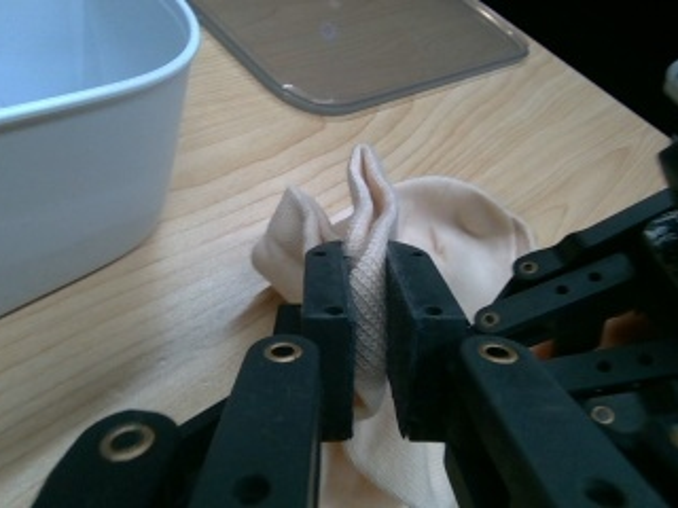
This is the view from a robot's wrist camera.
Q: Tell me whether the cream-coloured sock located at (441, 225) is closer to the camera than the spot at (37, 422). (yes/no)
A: no
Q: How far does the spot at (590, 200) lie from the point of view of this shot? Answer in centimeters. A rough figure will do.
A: 31 centimeters
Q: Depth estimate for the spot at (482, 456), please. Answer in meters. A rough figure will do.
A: 0.07 meters
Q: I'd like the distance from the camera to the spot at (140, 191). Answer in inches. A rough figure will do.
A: 5 inches
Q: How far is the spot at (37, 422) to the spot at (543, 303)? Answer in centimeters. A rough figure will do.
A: 15 centimeters
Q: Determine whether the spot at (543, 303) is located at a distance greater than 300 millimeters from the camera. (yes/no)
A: no
